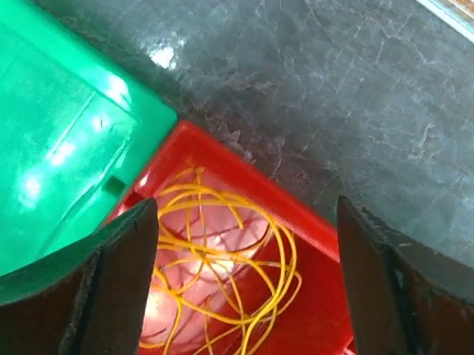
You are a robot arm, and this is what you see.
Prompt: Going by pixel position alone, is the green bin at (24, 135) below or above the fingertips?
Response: Above

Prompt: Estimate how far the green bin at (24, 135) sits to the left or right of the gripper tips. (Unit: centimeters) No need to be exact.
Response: 12 centimeters to the left

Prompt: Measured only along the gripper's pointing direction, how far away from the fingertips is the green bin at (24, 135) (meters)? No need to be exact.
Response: Approx. 0.07 meters

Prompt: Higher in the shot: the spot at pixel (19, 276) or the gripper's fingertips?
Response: The gripper's fingertips

